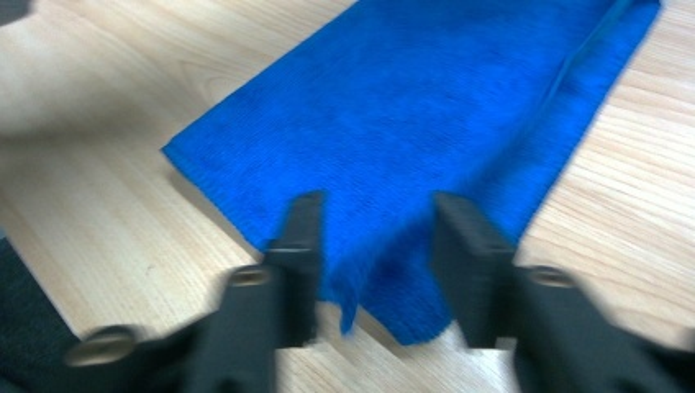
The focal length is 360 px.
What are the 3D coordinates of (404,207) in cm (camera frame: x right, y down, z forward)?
(2.5, 0.4, 15.1)

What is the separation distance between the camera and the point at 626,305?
12.9 cm

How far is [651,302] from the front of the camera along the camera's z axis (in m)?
0.128

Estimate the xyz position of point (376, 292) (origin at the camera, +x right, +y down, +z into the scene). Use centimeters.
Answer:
(1.1, 3.3, 12.4)

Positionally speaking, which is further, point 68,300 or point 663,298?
point 68,300

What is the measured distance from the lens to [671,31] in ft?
0.643

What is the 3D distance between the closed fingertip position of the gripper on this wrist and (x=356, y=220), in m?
0.040

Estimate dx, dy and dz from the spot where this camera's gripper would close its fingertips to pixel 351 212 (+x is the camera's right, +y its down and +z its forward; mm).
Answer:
(-7, -2, 43)

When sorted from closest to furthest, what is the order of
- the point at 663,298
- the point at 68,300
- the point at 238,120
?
the point at 663,298 < the point at 68,300 < the point at 238,120

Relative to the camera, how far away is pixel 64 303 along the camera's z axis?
6.01 inches

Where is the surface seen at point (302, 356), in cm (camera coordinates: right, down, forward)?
(-1.6, 5.9, 13.2)

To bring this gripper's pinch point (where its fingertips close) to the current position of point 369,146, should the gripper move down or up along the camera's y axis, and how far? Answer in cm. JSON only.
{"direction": "up", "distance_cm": 3.3}

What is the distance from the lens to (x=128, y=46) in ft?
0.795

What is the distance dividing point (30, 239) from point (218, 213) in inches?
3.71

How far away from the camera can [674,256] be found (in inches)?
5.34

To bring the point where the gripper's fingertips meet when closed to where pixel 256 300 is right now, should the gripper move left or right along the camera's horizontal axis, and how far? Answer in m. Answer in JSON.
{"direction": "left", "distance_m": 0.024}

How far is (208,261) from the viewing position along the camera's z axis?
0.155 m

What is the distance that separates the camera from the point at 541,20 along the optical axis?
0.676 ft

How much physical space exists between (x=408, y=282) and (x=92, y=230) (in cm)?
15.2

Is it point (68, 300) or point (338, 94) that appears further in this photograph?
point (338, 94)

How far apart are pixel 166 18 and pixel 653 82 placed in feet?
0.999

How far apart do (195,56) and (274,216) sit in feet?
0.456

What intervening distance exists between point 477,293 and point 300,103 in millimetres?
148

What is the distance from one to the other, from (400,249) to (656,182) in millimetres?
117

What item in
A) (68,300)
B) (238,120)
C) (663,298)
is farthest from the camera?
(238,120)

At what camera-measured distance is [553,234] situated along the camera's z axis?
14.5 cm

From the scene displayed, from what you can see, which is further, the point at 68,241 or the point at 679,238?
the point at 68,241
